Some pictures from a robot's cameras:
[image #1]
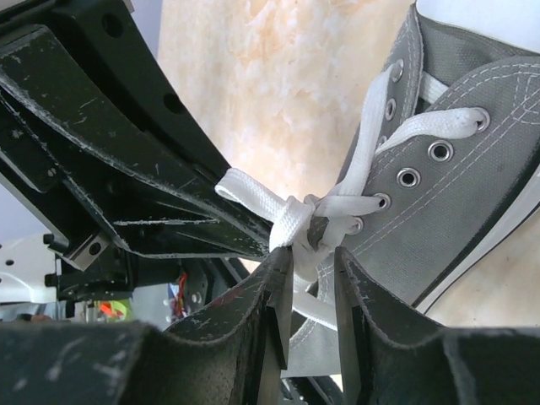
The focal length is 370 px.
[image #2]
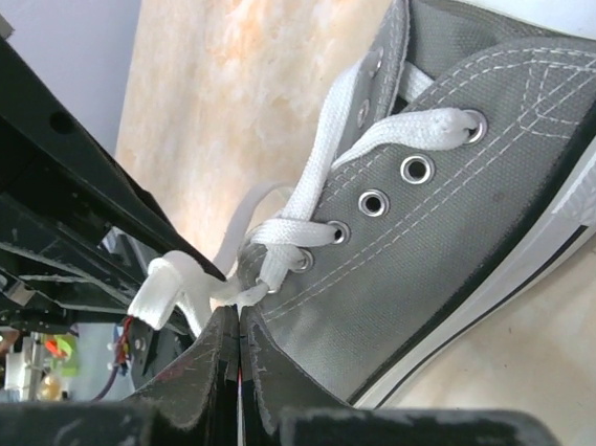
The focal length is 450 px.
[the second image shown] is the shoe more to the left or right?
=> Right
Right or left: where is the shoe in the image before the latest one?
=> Right
